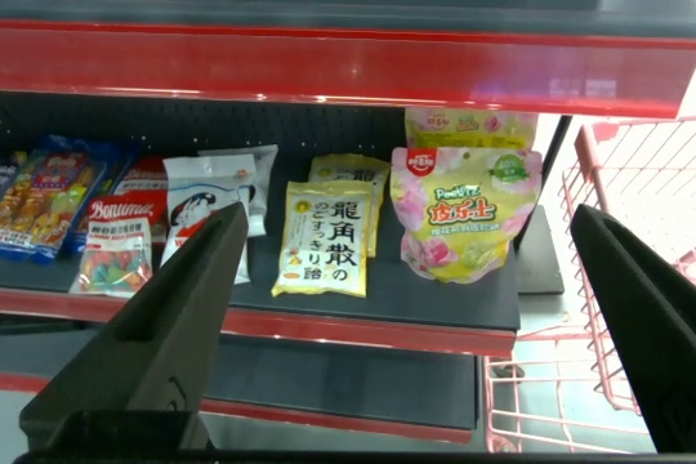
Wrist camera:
Please work out how wide the yellow bag @ (322, 257) is. -> roughly 0.123 metres
how long the yellow bag @ (322, 257) in real life -> Roughly 0.173 metres at its longest.
